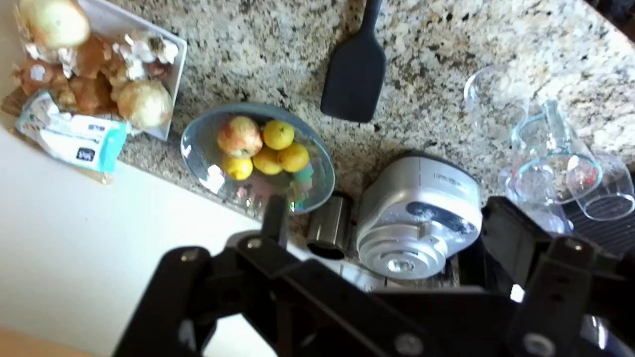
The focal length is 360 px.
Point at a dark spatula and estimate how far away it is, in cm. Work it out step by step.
Pixel: (355, 72)
Edge pixels: (333, 52), (385, 65)
Span in pixels = sqrt((385 - 333)^2 + (65 - 52)^2) = 54 px
Actual span ≈ 8.5 cm
Distance from the camera = focal length * actual span / span in pixels = 360 * 8.5 / 54 = 56.7 cm
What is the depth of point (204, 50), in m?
0.623
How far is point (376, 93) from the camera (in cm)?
60.6
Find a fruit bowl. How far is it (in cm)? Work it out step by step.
Pixel: (307, 186)
Edge pixels: (203, 114), (319, 205)
Span in pixels = sqrt((319 - 203)^2 + (205 - 114)^2) = 147 px
Actual span ≈ 28.5 cm
Distance from the camera = focal length * actual span / span in pixels = 360 * 28.5 / 147 = 69.8 cm
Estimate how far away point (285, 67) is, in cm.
61.9
